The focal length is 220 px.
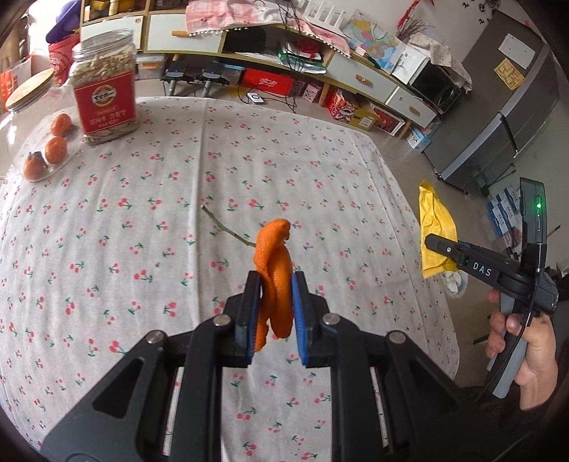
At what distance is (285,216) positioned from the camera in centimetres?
26.7

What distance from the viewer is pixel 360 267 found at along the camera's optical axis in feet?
0.87

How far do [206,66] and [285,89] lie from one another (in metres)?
0.45

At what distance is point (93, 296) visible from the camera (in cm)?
14.3

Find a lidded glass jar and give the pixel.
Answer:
(29, 91)

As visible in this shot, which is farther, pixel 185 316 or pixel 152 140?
pixel 152 140

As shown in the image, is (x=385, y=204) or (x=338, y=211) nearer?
(x=338, y=211)

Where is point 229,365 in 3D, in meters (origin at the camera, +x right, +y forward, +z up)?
(-0.016, 0.062, -0.048)

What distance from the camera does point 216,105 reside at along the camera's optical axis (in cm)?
33.2

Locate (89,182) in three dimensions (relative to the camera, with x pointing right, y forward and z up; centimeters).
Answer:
(-22.7, 19.2, 5.1)

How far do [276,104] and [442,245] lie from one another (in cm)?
105.9

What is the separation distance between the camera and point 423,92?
0.98 metres

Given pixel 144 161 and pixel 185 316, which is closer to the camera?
pixel 185 316

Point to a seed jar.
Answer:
[104, 84]

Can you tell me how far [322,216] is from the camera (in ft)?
0.94

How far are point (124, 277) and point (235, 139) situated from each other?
0.788ft

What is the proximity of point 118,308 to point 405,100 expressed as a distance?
162.0cm

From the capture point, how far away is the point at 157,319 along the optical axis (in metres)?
0.16

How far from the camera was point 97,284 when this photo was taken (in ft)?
0.49

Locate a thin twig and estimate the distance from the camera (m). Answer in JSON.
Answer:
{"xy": [222, 226], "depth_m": 0.231}
